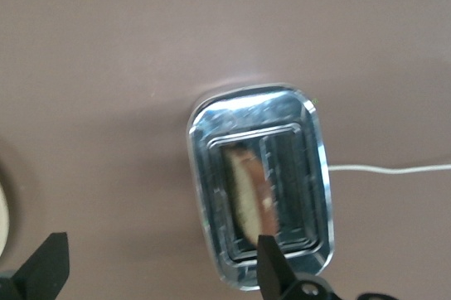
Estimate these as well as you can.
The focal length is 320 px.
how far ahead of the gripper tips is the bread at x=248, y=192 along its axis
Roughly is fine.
21 cm
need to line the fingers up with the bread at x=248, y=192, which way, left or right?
right
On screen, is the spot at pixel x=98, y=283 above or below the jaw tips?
below
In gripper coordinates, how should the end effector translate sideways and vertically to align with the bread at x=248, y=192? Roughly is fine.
right: 8 cm, down: 4 cm
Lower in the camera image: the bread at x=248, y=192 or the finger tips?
the finger tips
